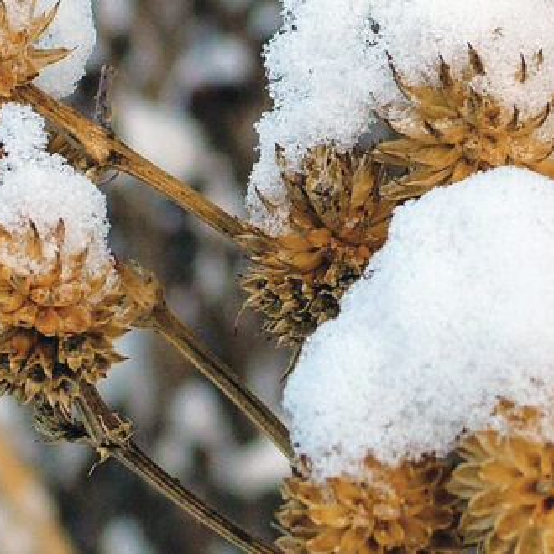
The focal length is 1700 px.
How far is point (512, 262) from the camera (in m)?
0.139
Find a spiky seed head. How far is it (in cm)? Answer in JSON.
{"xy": [484, 135], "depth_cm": 14.5}
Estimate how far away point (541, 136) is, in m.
0.147
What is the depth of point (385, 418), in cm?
13.9
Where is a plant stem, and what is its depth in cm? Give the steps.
Position in the image: (131, 162)
Edges: (19, 88), (245, 234)
Size in pixels = √((245 - 19)² + (234 - 88)²) = 269 px
Real size ≈ 2.5 cm
Distance from the camera = focal length × real size / size in pixels = 1700 × 2.5 / 269 = 15.8 cm
